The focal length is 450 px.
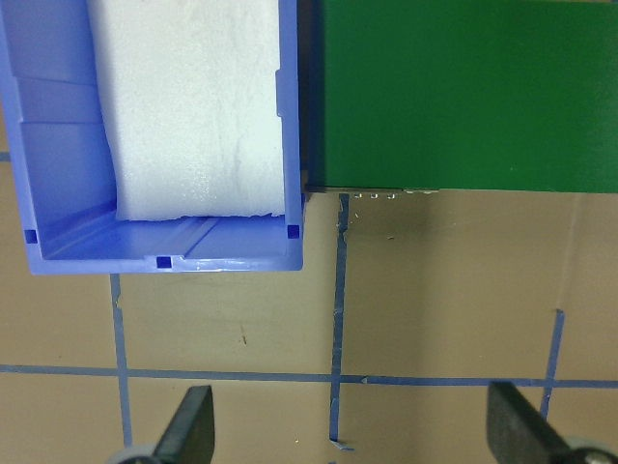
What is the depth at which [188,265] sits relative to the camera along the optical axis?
1.057 feet

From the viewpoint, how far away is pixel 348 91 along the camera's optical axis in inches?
14.07

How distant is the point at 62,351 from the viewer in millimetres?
499

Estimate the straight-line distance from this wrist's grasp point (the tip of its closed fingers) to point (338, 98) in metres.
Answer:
0.259

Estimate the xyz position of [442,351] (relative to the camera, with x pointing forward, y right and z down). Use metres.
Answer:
(0.495, 0.145, 0.130)

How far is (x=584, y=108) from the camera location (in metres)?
0.359

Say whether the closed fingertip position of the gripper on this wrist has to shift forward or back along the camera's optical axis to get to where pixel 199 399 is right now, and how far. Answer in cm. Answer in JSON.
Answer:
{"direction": "back", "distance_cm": 2.6}

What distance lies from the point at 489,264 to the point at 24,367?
1.725ft

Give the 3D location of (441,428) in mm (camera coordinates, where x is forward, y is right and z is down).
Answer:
(519, 151, 226)

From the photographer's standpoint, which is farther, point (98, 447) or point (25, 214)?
point (98, 447)

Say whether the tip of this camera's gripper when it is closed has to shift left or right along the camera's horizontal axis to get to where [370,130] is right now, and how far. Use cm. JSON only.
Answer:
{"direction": "right", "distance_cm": 3.5}

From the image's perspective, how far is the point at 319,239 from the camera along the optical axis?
0.465 m

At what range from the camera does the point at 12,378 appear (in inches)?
20.01

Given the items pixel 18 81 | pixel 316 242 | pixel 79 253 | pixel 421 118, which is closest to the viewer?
pixel 18 81

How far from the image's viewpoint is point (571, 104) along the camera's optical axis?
1.175ft

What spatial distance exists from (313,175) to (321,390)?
0.866 feet

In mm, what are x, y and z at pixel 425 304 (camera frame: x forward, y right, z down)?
(482, 122, 76)

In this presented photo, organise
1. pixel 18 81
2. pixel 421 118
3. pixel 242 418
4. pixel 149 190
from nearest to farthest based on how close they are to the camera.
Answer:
pixel 18 81 < pixel 421 118 < pixel 149 190 < pixel 242 418

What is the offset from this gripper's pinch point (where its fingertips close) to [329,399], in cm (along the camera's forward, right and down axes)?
(35.1, 0.8, 13.2)

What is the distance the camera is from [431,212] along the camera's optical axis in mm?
457

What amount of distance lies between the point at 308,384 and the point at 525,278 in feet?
0.862

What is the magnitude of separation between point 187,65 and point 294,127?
0.488 feet

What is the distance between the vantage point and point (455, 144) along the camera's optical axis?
1.199 ft

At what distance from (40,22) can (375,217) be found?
0.325 metres

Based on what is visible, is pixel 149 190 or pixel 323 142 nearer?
pixel 323 142

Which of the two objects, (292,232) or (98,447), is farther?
(98,447)

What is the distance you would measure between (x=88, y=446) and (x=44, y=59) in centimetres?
43.5
